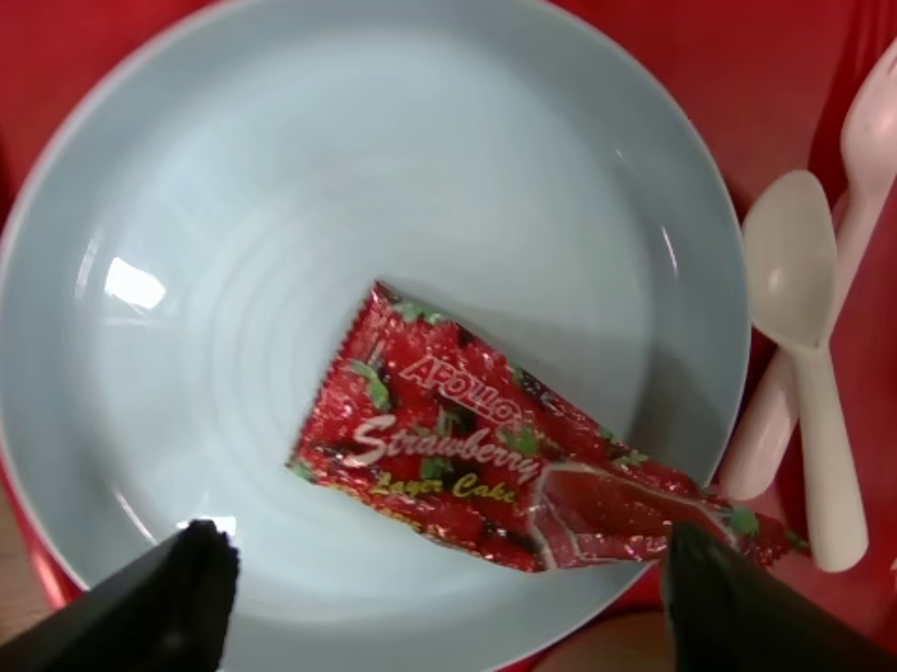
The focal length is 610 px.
From the camera's viewpoint, on which side of the red wrapper at [453, 448] is the spoon at [793, 262] not located: left or right?
Left.
Printed on a clear overhead transparency and flipped over, which side of the spoon at [793, 262] would the red wrapper at [453, 448] show up on, left or right?
Right.
In pixel coordinates with the origin at the top-left and y increasing downward, which has the smaller y value: the red wrapper at [453, 448] or the spoon at [793, 262]?
The spoon.
If y counts upward from the bottom of the image, does min(y of the red wrapper at [453, 448], y of the spoon at [793, 262]) equal the y of the red wrapper at [453, 448]?
Yes.
